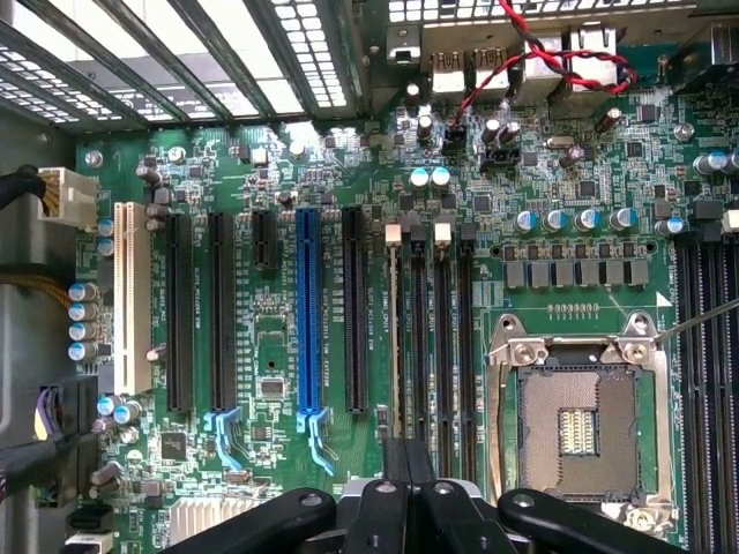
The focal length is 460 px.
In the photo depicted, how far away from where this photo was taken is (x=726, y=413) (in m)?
0.190

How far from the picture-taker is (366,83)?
191mm

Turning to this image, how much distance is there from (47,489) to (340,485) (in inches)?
4.71

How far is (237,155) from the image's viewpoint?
0.700 ft

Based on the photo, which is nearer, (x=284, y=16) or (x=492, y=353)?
(x=284, y=16)

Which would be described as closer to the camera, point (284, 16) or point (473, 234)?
point (284, 16)

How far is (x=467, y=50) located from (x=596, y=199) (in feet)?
0.279

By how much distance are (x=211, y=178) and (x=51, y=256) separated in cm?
8.2

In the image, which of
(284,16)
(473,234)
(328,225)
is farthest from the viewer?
(328,225)

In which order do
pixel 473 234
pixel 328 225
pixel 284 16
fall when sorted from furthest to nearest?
1. pixel 328 225
2. pixel 473 234
3. pixel 284 16

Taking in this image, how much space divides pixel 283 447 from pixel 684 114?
23.2cm

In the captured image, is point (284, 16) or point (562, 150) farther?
point (562, 150)

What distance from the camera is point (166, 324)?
20.6 centimetres

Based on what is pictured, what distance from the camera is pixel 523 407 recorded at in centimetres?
19.7

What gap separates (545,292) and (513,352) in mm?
30

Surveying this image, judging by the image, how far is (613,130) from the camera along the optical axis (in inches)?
7.87

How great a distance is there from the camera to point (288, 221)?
21.0cm

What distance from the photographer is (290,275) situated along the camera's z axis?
0.687ft

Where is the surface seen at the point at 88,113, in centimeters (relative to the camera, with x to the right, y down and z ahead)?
(-12.4, -7.4, 19.8)

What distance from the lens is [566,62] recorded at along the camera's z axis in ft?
0.575

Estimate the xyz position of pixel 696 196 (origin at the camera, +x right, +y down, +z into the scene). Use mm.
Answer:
(143, -37, 195)

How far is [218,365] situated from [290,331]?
0.117ft

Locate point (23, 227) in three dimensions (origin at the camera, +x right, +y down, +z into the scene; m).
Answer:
(-0.150, -0.024, 0.195)
